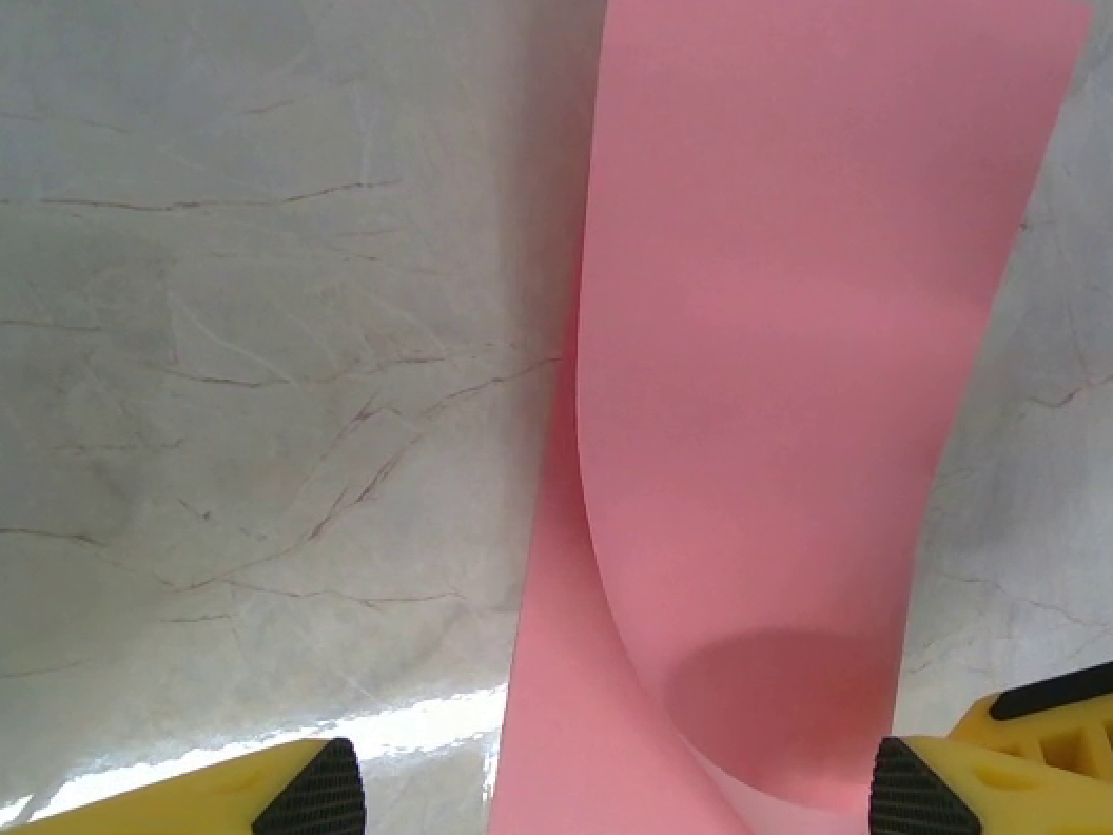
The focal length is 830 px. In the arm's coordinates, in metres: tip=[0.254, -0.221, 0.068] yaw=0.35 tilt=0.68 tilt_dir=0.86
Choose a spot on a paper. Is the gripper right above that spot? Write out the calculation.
Paper: pixel (823, 127)
Where the gripper would land: (428, 647)
Gap right in the image ≈ 0.087 m
Gap up in the image ≈ 0.092 m
Image right, in the arm's axes = (cos(yaw), sin(yaw)) = (cos(0.35), sin(0.35)) = (0.939, 0.343)
Image up, in the arm's axes = (-sin(yaw), cos(yaw)) = (-0.343, 0.939)
Move = gap right · image right + gap up · image up = 0.087 · (0.939, 0.343) + 0.092 · (-0.343, 0.939) = (0.050, 0.116) m
Goal = tip + move = (0.254, -0.221) + (0.050, 0.116) = (0.304, -0.105) m
Length of the move = √(0.050² + 0.116²) = 0.126 m
Lined up (within 0.02 m)? 0.126 ≥ 0.02, so no
